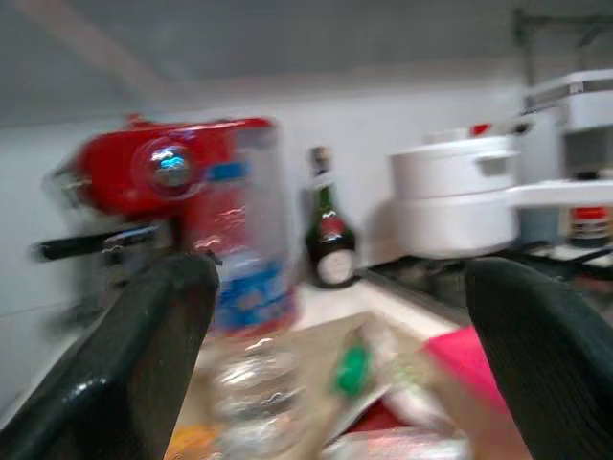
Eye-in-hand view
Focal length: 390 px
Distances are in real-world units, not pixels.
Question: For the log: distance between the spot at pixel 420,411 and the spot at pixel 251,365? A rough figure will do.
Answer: 138 mm

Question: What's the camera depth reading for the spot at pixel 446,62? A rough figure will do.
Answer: 842 mm

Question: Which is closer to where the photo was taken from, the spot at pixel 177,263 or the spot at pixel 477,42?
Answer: The spot at pixel 177,263

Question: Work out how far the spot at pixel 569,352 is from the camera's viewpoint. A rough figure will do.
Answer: 62 mm

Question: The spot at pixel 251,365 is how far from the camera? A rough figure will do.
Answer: 282 mm

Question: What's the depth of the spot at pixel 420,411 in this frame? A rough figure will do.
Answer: 182 mm

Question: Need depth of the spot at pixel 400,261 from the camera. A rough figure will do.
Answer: 703 mm

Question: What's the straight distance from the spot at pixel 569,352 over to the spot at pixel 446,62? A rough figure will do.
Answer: 905 mm

